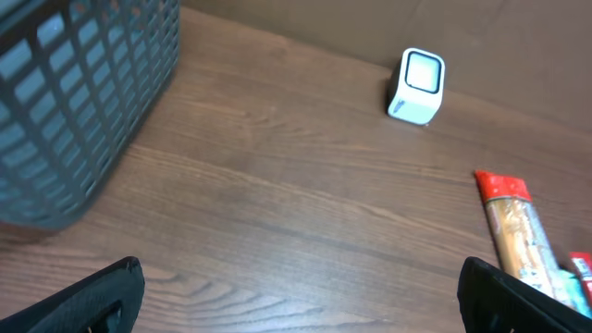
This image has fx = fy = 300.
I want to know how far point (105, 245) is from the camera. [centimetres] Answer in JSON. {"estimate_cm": 35.6}
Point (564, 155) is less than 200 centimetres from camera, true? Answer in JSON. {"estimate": true}
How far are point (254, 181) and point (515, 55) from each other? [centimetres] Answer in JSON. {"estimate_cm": 59.8}
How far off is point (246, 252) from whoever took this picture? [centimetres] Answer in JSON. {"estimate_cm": 38.9}
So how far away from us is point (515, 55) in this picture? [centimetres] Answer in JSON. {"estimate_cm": 61.5}
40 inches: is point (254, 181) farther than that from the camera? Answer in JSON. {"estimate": false}
